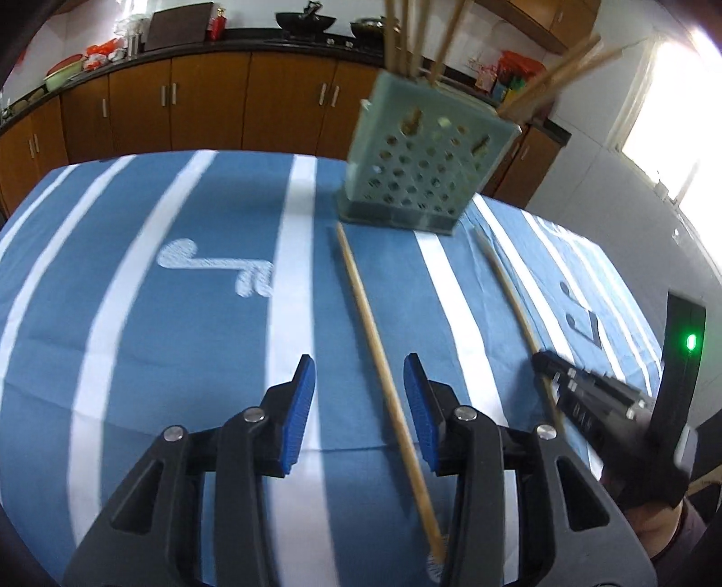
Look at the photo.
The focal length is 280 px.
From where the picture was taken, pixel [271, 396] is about 8.8 cm away.
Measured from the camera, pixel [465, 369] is 19.1 cm away.
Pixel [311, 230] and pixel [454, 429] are 20.9 cm apart.
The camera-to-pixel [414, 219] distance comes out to 27.3 cm.
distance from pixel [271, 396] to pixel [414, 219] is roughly 23.3 cm
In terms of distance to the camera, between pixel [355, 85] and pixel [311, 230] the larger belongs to pixel [355, 85].
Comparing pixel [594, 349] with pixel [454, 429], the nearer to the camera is pixel [454, 429].
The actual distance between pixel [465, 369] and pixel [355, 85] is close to 131.5 cm.
